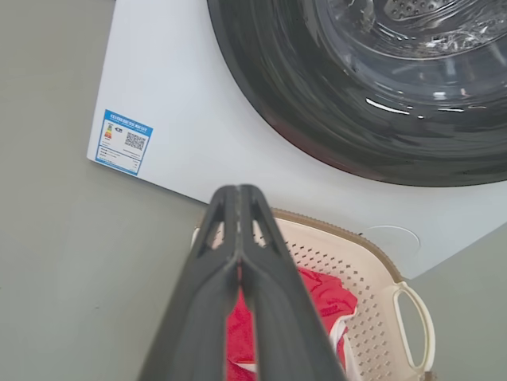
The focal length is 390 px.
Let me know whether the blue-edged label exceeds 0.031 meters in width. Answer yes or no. Yes
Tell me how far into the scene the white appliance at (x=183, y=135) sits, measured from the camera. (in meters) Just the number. 0.541
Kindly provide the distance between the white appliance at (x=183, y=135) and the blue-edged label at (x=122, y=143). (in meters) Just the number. 0.097
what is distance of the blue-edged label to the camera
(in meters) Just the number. 0.569
